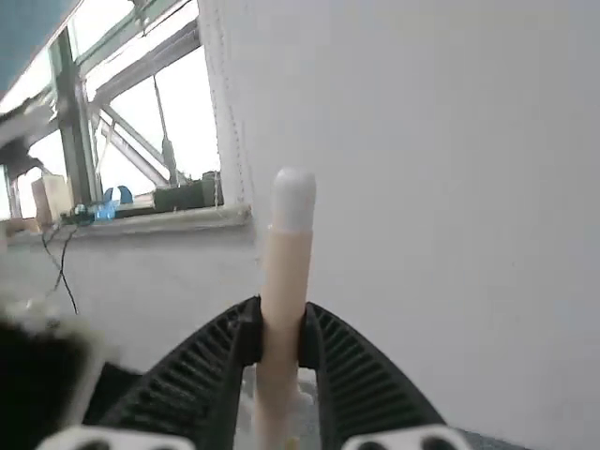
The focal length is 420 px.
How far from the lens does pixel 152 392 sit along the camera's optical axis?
8.6cm

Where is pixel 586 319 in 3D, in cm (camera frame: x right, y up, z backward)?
(24.0, -8.1, -36.6)

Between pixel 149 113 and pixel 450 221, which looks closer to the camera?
pixel 450 221

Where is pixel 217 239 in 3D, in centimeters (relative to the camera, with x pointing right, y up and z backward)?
(-14.7, -2.3, -68.3)

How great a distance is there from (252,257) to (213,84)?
270mm

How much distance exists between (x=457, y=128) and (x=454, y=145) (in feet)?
0.053

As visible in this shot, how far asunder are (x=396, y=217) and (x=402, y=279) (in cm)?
7.0

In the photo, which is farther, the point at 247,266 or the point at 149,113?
the point at 149,113

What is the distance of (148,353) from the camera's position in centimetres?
89.8

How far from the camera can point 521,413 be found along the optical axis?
404mm

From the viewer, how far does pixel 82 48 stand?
3.881ft

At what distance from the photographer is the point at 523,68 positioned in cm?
36.6

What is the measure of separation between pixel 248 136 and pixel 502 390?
1.452 ft

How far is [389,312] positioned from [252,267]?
24.0cm

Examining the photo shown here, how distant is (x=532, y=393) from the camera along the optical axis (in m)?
0.397

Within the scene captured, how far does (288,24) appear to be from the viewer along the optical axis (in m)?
0.533

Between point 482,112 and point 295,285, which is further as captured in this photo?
point 482,112

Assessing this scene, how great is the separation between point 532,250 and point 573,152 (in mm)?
91

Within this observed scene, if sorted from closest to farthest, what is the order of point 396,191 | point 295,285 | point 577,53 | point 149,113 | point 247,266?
point 295,285
point 577,53
point 396,191
point 247,266
point 149,113

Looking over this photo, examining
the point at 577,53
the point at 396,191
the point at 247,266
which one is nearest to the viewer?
the point at 577,53

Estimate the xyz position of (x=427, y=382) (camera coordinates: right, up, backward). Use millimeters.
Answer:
(130, -173, -465)

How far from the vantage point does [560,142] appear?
0.356m

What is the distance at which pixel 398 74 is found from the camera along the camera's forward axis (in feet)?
1.448
